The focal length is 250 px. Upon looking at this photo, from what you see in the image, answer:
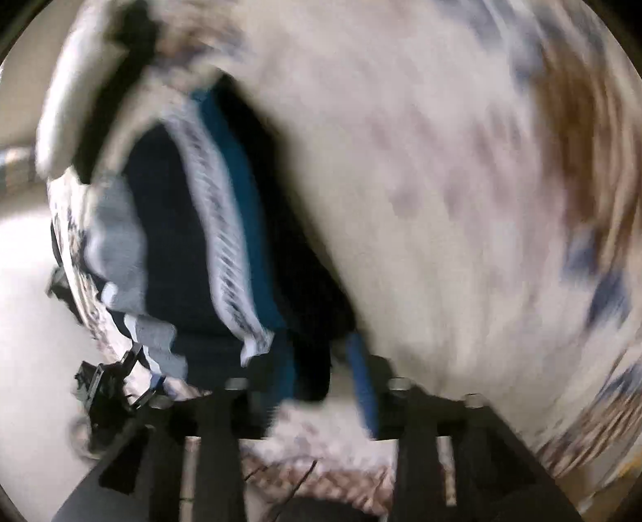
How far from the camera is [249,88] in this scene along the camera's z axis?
5.35 inches

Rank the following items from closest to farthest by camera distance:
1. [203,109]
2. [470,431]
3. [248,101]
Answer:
1. [470,431]
2. [203,109]
3. [248,101]

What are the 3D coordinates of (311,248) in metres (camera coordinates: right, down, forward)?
(-0.006, -0.008, 0.154)

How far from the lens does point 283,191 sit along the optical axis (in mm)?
150

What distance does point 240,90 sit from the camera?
139 millimetres

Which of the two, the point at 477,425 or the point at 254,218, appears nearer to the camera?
the point at 477,425

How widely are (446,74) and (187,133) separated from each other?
0.137 metres

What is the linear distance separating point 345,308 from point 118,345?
61.9 centimetres

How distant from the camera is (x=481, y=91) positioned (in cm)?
8.7

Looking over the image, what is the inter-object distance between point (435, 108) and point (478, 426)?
0.134 meters

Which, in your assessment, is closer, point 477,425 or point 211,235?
point 477,425

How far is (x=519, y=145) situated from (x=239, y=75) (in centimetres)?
17.9

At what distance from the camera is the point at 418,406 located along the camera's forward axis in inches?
2.47

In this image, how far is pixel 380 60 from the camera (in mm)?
101

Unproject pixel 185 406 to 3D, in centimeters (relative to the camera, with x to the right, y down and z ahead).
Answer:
(-4.2, 4.5, 6.1)

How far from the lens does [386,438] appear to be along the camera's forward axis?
0.196 feet

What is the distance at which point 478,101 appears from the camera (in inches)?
3.52

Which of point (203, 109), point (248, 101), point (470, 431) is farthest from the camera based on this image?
point (248, 101)

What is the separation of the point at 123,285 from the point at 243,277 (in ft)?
0.516

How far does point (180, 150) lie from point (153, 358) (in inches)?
8.90

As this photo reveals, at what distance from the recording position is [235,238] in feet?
0.373

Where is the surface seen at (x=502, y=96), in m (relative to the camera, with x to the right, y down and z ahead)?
(0.093, -0.086, 0.083)

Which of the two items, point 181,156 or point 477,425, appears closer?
point 477,425
